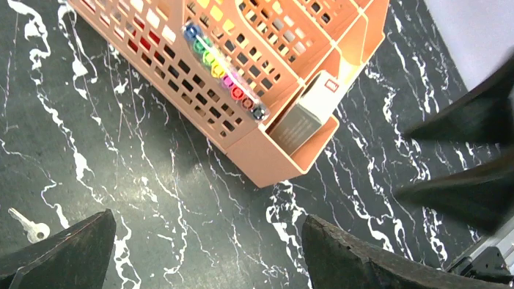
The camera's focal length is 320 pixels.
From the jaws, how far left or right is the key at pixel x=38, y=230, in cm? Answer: left 16.4 cm
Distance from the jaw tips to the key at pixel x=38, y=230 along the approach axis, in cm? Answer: 7.4 cm
